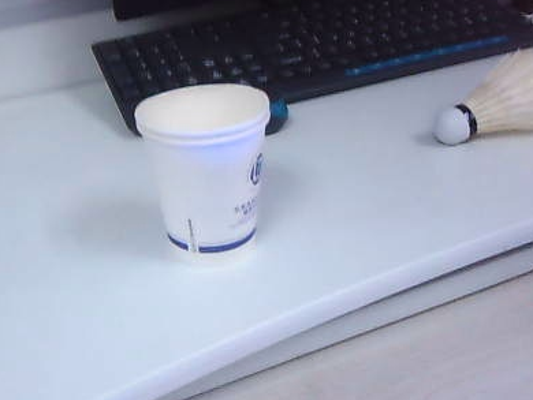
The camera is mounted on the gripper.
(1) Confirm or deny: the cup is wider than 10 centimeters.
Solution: No
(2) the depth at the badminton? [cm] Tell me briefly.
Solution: Looks like 45.7 centimeters.
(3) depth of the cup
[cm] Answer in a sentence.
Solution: That's 32.5 centimeters.
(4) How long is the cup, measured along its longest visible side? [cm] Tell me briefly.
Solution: Around 9.6 centimeters, longest side.
